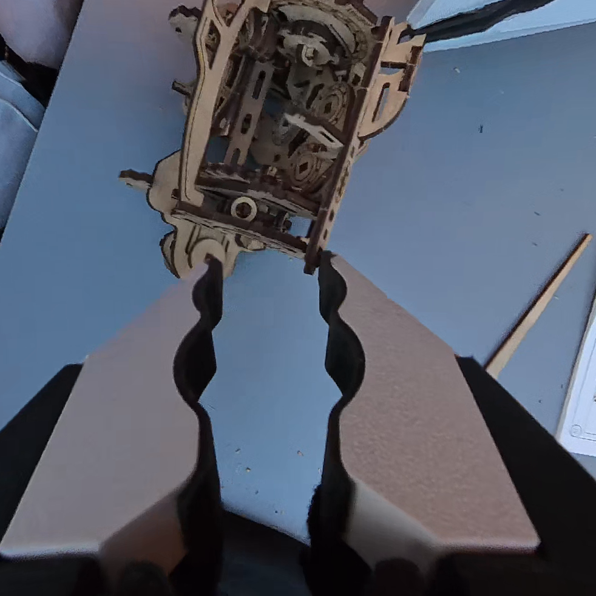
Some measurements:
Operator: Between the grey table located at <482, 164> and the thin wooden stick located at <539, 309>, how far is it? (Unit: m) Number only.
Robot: 0.074
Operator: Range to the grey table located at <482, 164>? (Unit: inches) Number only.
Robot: 9.1
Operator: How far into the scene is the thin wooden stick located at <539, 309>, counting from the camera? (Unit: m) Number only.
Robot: 0.239
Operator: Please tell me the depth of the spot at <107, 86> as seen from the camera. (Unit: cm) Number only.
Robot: 20.6
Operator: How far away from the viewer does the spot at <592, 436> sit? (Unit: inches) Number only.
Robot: 9.9
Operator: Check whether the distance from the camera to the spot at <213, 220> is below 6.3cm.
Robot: Nope
